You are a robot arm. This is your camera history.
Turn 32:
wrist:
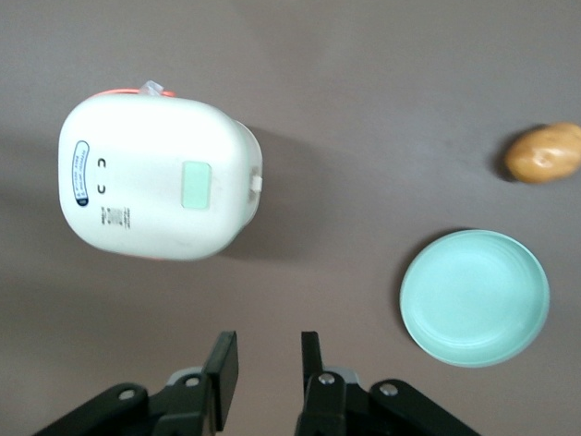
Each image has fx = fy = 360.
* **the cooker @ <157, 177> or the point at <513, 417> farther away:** The point at <513, 417>.
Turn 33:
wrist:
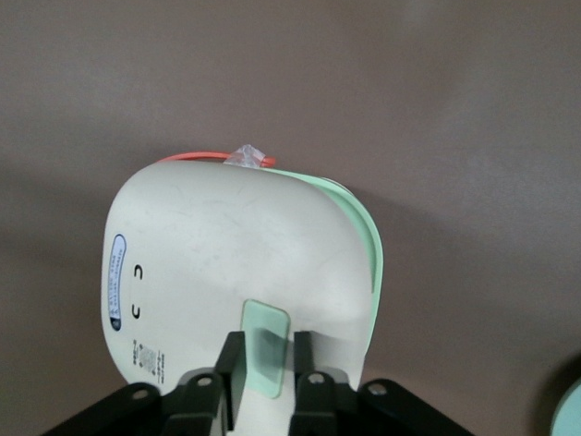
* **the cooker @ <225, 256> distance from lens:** 0.168 meters.
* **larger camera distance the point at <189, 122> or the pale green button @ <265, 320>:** The point at <189, 122>.
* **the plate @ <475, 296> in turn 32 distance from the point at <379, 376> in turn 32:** 0.189 meters.
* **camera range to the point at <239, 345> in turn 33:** 0.137 meters.
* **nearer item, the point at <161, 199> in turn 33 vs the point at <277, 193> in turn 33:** The point at <277, 193> in turn 33.
